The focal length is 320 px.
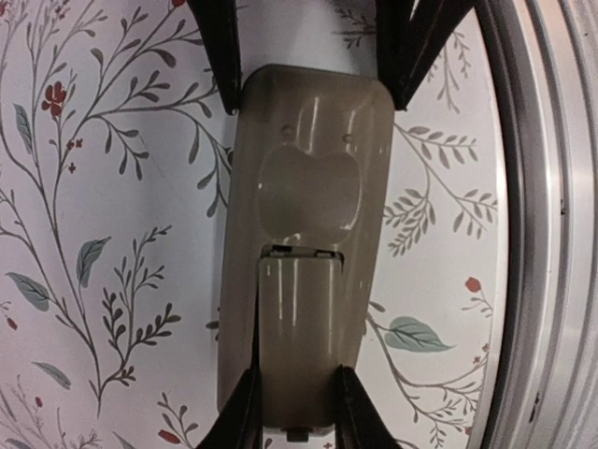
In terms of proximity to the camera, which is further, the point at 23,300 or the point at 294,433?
the point at 23,300

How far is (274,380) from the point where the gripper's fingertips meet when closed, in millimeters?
10

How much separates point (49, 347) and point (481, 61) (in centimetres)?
23.7

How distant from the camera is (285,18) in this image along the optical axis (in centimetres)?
10.4

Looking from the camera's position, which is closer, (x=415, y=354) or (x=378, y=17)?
(x=378, y=17)

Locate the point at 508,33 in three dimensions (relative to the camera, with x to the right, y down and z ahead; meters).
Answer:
(0.102, -0.090, 0.112)

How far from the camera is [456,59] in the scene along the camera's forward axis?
107mm

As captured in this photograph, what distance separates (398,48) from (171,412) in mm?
173

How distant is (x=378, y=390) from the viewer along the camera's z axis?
0.12 meters

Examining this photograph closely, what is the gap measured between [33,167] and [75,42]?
0.191 feet

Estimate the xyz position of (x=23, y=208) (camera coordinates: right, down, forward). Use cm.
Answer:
(-12.4, -0.5, 10.8)

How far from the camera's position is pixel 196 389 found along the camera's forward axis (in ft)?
0.39

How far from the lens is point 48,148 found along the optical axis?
0.348 feet

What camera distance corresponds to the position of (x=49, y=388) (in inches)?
4.65

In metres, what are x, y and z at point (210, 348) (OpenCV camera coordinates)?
(-0.034, 0.051, 0.117)

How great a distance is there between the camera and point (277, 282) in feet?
0.29

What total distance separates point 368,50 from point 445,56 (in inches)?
1.29

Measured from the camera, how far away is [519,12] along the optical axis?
0.10 metres

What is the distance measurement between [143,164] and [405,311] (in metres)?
0.12

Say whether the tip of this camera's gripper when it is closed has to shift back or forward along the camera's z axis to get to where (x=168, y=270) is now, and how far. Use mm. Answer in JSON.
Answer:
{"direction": "forward", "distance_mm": 19}

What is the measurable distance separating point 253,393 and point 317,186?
6.0 cm

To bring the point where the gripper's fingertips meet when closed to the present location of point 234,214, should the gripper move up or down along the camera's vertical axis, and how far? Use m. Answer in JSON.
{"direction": "up", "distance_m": 0.053}

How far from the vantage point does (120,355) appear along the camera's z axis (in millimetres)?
116

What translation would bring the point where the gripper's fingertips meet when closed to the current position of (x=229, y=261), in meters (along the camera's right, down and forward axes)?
(-0.021, -0.039, 0.002)
